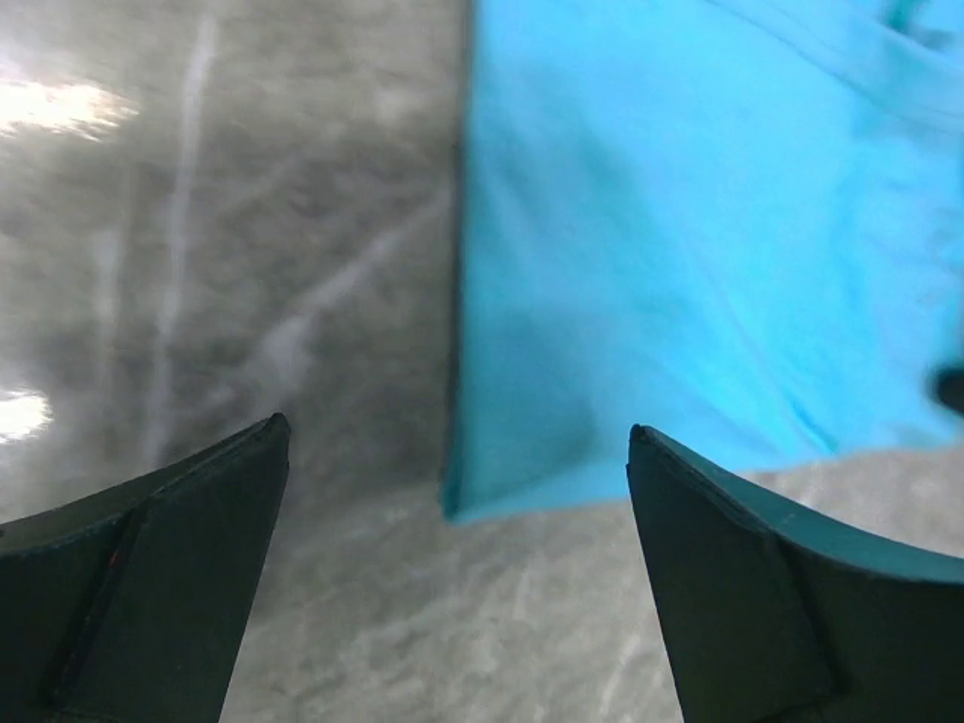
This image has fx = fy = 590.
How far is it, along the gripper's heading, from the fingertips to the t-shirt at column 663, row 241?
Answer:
76 mm
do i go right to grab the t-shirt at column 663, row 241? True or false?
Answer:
true
